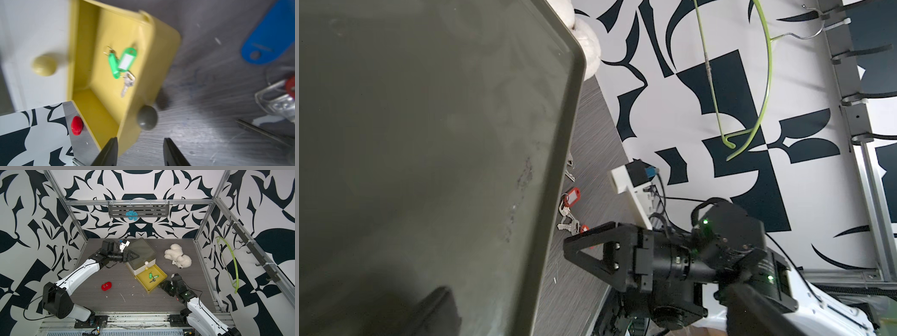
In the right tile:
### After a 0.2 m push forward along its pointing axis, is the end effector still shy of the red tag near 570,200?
Yes

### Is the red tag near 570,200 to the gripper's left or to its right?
left

